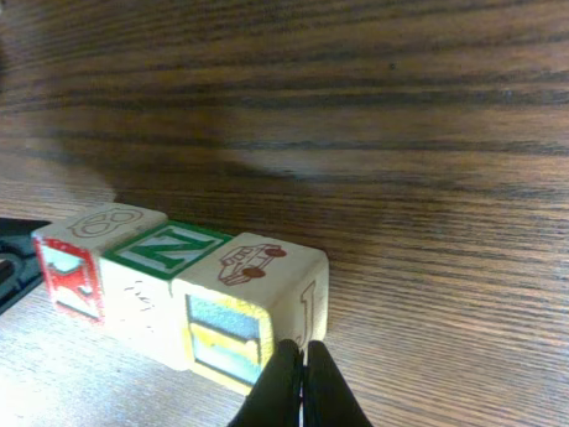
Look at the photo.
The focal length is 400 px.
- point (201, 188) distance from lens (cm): 13.0
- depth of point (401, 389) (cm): 11.7
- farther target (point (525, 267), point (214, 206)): point (214, 206)
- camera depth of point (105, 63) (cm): 13.3
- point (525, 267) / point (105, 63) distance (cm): 13.6
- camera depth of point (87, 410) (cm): 23.5
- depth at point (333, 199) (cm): 10.7
